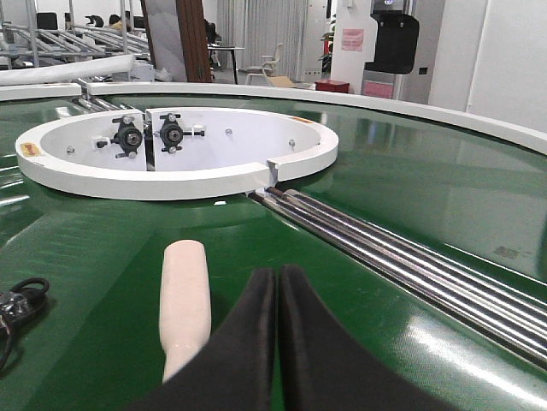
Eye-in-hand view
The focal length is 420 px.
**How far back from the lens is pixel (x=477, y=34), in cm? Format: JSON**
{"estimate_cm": 350.8}

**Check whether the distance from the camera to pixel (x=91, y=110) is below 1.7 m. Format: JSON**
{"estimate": true}

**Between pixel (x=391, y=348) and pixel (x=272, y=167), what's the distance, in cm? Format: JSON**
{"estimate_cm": 40.8}

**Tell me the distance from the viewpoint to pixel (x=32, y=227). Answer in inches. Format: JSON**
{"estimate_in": 21.6}

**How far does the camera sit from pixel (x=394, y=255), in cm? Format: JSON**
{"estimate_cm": 52.7}

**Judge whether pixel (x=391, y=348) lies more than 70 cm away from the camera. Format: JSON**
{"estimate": false}

